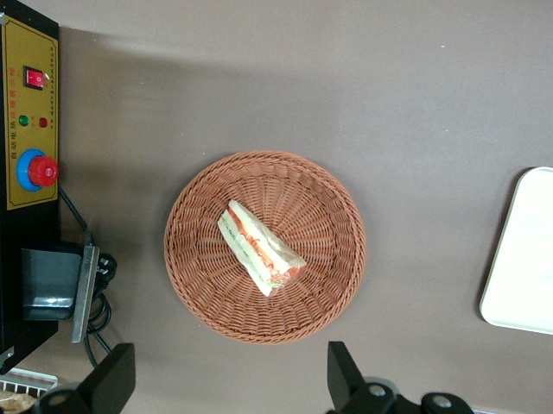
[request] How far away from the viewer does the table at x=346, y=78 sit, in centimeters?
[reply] Approximately 49 cm.
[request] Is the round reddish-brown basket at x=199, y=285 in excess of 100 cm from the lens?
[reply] no
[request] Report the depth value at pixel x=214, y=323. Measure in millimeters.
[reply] Looks like 510 mm.
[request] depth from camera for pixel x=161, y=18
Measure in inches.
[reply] Roughly 19 in.
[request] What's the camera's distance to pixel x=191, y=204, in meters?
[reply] It's about 0.49 m away.
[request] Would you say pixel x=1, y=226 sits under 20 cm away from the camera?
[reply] no
